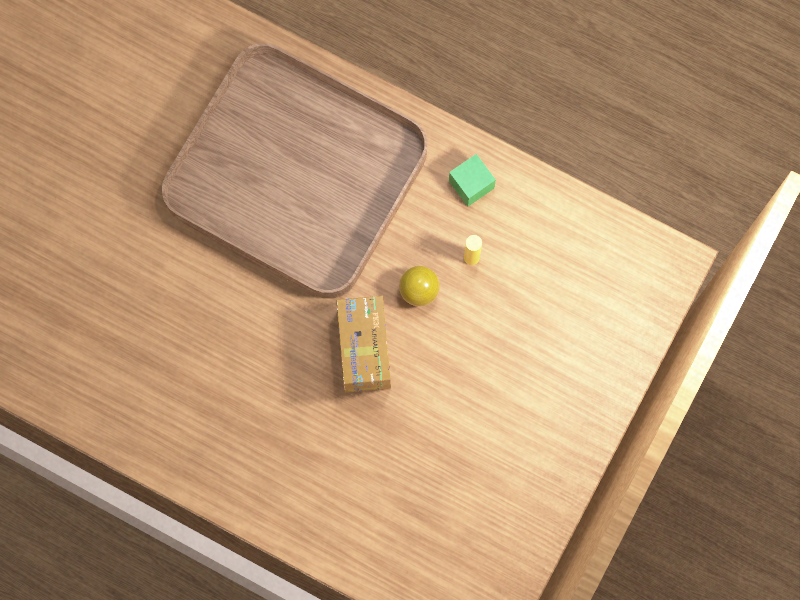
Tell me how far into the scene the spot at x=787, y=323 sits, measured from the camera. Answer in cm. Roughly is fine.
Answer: Looks like 337 centimeters.
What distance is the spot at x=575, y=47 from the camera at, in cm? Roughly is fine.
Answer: Close to 348 centimeters.
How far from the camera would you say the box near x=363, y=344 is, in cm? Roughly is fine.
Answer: Maybe 258 centimeters.
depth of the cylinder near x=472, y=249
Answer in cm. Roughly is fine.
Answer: About 259 centimeters.
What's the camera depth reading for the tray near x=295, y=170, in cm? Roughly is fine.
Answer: Around 270 centimeters.
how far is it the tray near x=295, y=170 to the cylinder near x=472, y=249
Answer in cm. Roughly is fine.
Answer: ~30 centimeters
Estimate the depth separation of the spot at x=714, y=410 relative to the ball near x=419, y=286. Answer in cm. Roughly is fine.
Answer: Estimated 72 centimeters.
